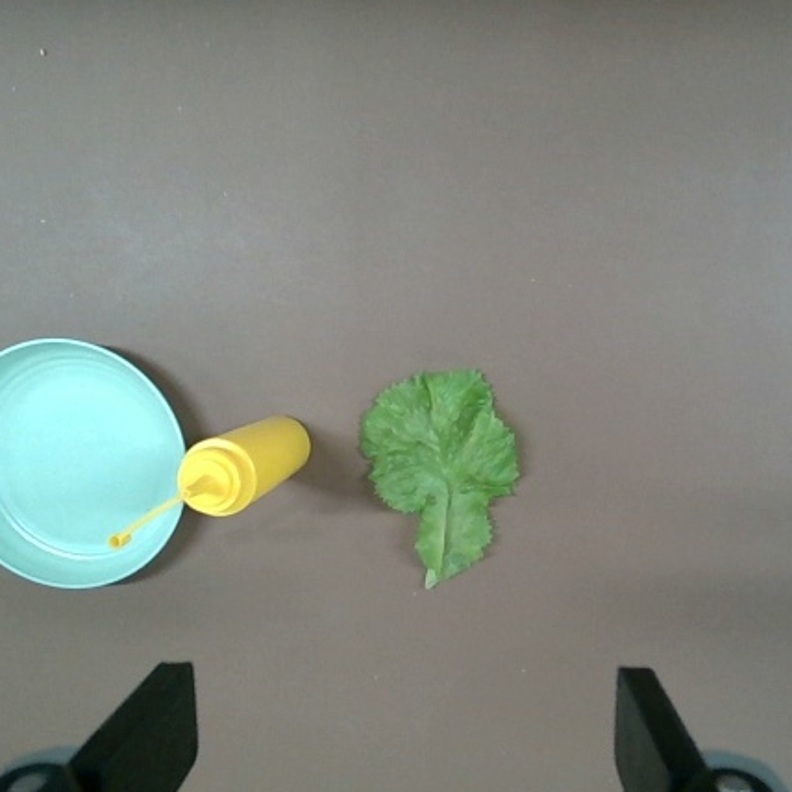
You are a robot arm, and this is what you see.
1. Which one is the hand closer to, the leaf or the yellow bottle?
The yellow bottle.
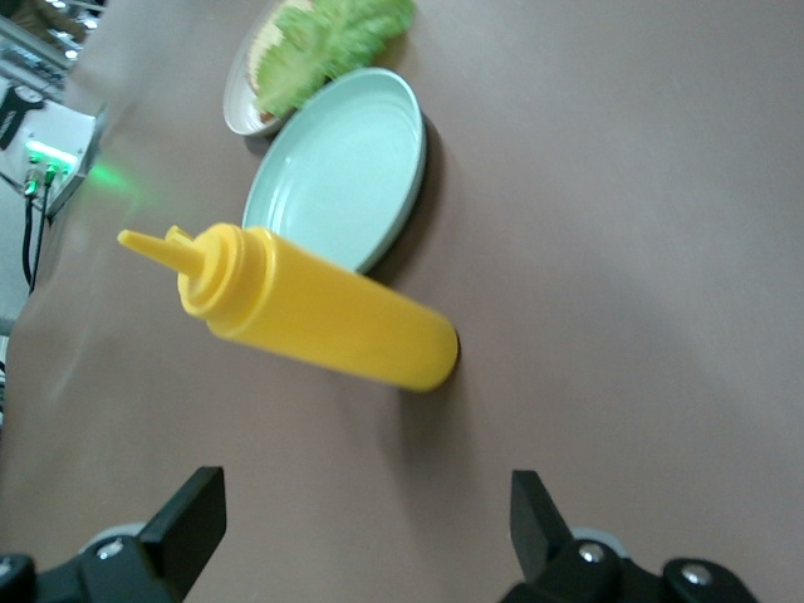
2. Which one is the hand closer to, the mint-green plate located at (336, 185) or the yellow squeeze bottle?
The yellow squeeze bottle.
